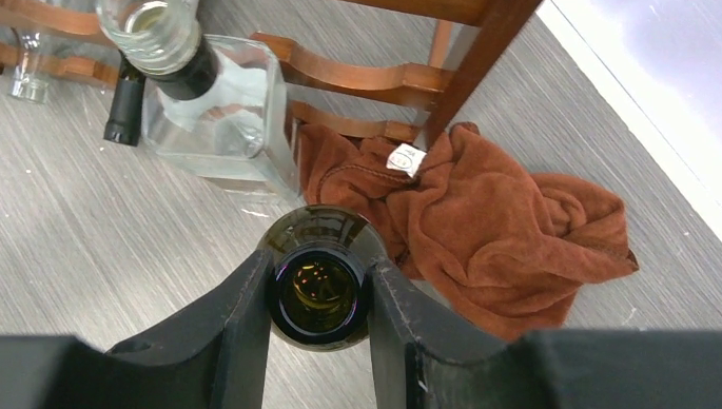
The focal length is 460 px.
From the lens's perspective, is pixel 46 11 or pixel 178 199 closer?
pixel 46 11

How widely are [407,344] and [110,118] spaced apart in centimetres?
39.0

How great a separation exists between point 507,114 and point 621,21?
122mm

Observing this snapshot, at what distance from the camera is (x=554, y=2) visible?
1.465ft

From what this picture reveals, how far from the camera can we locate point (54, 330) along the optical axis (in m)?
0.391

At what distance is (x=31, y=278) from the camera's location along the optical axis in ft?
1.300

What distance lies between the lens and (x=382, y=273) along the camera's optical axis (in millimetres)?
119

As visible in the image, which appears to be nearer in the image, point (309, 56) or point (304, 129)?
point (309, 56)

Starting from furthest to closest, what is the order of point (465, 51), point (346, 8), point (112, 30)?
1. point (346, 8)
2. point (465, 51)
3. point (112, 30)

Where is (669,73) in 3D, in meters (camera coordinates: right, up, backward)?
(0.261, 0.112, -0.404)

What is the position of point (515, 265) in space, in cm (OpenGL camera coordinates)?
(12.3, -4.9, -37.4)

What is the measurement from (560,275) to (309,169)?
8.75 inches

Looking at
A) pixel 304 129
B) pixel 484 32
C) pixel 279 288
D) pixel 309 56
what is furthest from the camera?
pixel 304 129

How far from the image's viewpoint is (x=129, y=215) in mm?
407

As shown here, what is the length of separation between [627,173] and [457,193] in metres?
0.170

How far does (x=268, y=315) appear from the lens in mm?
127

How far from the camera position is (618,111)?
43.6cm

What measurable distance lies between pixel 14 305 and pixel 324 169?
312mm

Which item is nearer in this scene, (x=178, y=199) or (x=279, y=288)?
(x=279, y=288)

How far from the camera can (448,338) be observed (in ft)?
0.255

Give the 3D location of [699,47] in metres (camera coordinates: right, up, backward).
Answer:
(0.261, 0.121, -0.369)

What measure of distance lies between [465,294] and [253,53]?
0.244 m

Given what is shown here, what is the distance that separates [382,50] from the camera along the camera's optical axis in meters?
0.435
